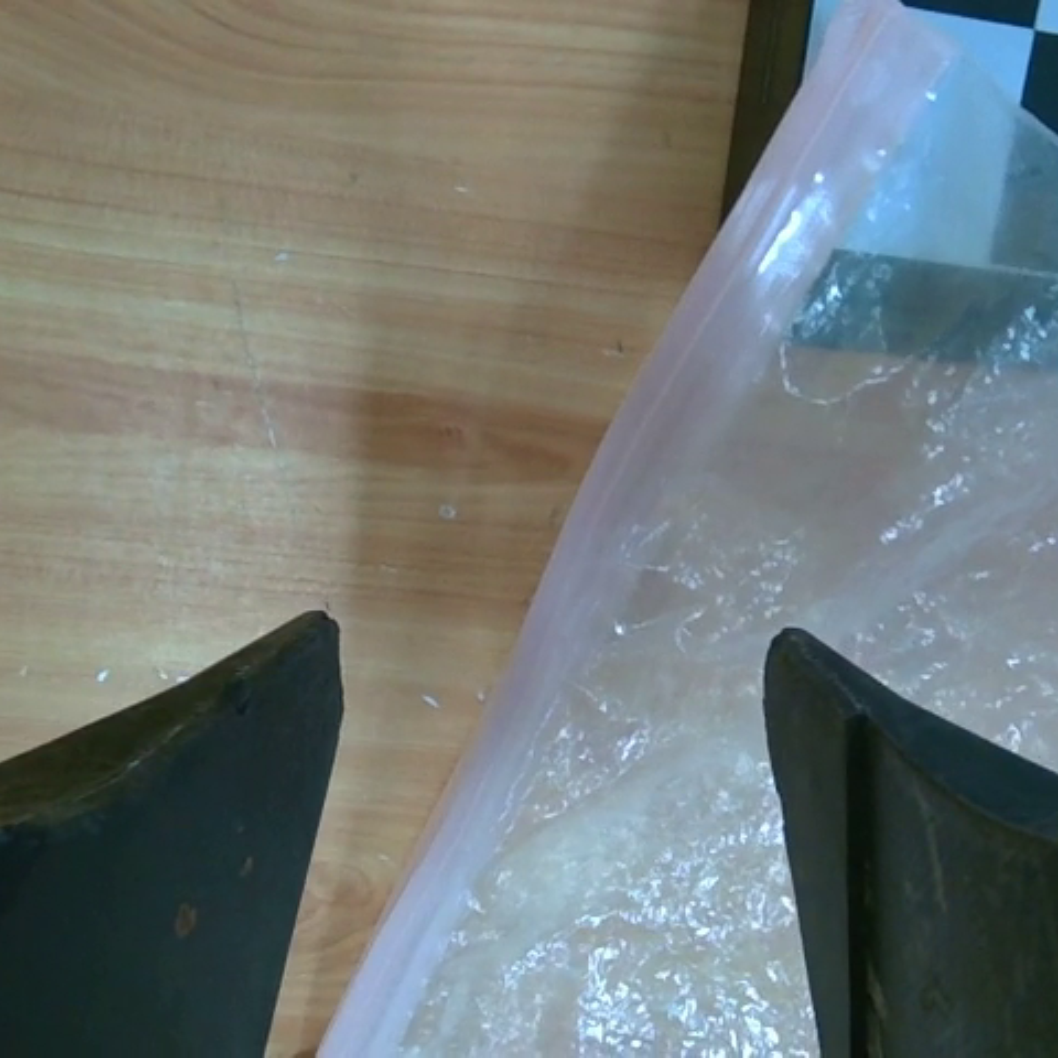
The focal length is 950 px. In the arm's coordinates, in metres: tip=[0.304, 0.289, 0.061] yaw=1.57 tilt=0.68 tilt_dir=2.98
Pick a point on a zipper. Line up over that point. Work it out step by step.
Zipper: at (631, 510)
Going straight down, the gripper lands at: (533, 569)
Offset right in the picture ≈ 0.019 m
Offset up in the picture ≈ 0.013 m
Picture right, in the arm's axes = (cos(yaw), sin(yaw)) = (cos(1.57), sin(1.57)) = (0.001, 1.000)
Picture up, in the arm's axes = (-sin(yaw), cos(yaw)) = (-1.000, 0.001)
Move = offset right × picture right + offset up × picture up = 0.019 × (0.001, 1.000) + 0.013 × (-1.000, 0.001) = (-0.013, 0.019) m
Target = tip + move = (0.304, 0.289) + (-0.013, 0.019) = (0.291, 0.308) m
Distance to move = √((-0.013)² + 0.019²) = 0.023 m
Lined up before moving (within 0.02 m)? 0.023 ≥ 0.02, so no
